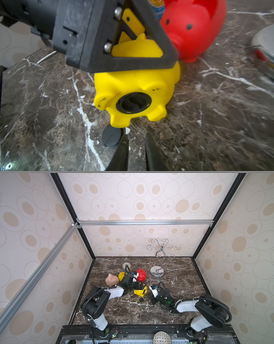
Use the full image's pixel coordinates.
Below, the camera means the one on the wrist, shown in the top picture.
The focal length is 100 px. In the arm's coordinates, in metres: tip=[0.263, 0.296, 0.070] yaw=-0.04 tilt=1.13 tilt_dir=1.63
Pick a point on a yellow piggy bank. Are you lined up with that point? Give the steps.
Yellow piggy bank: at (133, 83)
Spot straight below the gripper: (145, 147)
Error right in the image: about 0.002 m
Error up in the image: about 0.043 m
Image right, in the arm's axes = (cos(yaw), sin(yaw)) = (cos(-0.04), sin(-0.04)) = (0.999, -0.040)
Image up, in the arm's axes = (-sin(yaw), cos(yaw)) = (0.040, 0.999)
Move = error right * image right + error up * image up = 0.002 * (0.999, -0.040) + 0.043 * (0.040, 0.999) = (0.004, 0.043) m
New position = tip + move = (0.263, 0.296) + (0.004, 0.043) = (0.267, 0.339) m
Distance to move = sqrt(0.004^2 + 0.043^2) = 0.043 m
Lined up (within 0.02 m)? 0.043 >= 0.02, so no
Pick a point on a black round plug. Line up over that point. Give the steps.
Black round plug: at (111, 138)
Spot straight below the gripper: (145, 147)
Error right in the image: about -0.053 m
Error up in the image: about 0.012 m
Image right, in the arm's axes = (cos(yaw), sin(yaw)) = (cos(-0.04), sin(-0.04)) = (0.999, -0.040)
Image up, in the arm's axes = (-sin(yaw), cos(yaw)) = (0.040, 0.999)
Move = error right * image right + error up * image up = -0.053 * (0.999, -0.040) + 0.012 * (0.040, 0.999) = (-0.052, 0.014) m
New position = tip + move = (0.263, 0.296) + (-0.052, 0.014) = (0.211, 0.310) m
Distance to move = sqrt((-0.052)^2 + 0.014^2) = 0.054 m
Lined up to begin with (within 0.02 m)? 0.054 >= 0.02, so no
